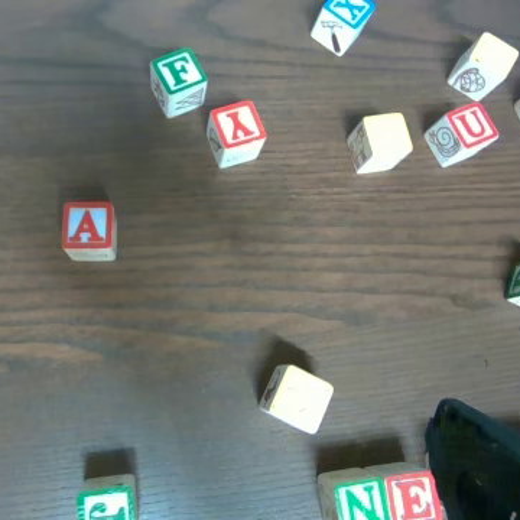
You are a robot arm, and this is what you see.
- am i left of the block at (299, 392)
= Yes
- am i left of the pale cube at (379, 142)
= Yes
- Going 10 cm along the direction the fingers point: short of the pale cube at (379, 142) still?
= Yes
- how far in front of the tool tip is the block at (299, 392), along the approach
I need it in cm.
= 14.0
